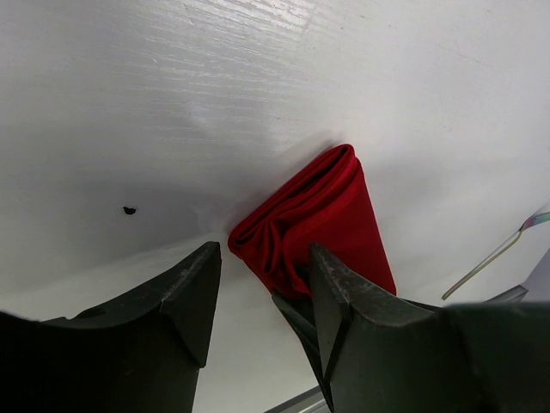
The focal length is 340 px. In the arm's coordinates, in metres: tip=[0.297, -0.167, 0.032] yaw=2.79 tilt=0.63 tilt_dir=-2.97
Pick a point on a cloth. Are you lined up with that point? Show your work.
Cloth: at (323, 206)
Where the gripper would land, going straight down: (241, 223)
Error right in the picture ~ 0.044 m
Error up in the picture ~ -0.001 m
Picture right, in the arm's axes = (cos(yaw), sin(yaw)) = (cos(2.79), sin(2.79)) = (-0.939, 0.344)
Picture up, in the arm's axes = (-sin(yaw), cos(yaw)) = (-0.344, -0.939)
Move = error right * picture right + error up * picture up = 0.044 * (-0.939, 0.344) + (-0.001) * (-0.344, -0.939) = (-0.041, 0.016) m
Goal = tip + move = (0.297, -0.167) + (-0.041, 0.016) = (0.256, -0.151) m
Length of the move = sqrt((-0.041)**2 + 0.016**2) = 0.044 m
Lined up (within 0.02 m)? 0.044 >= 0.02, so no
